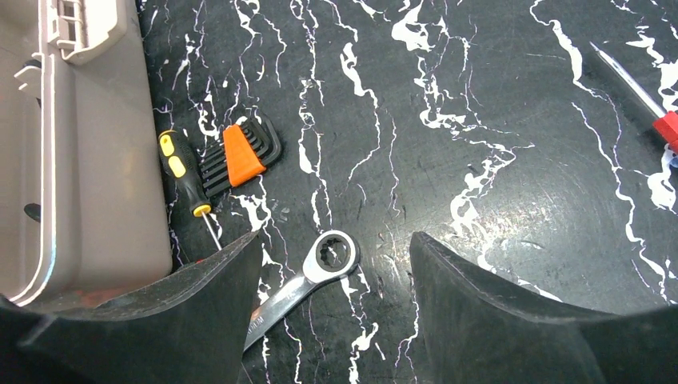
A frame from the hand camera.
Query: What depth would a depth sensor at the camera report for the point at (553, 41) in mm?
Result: 233 mm.
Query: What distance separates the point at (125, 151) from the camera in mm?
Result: 277 mm.
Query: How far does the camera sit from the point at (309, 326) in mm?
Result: 242 mm.
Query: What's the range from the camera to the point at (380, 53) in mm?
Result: 277 mm.
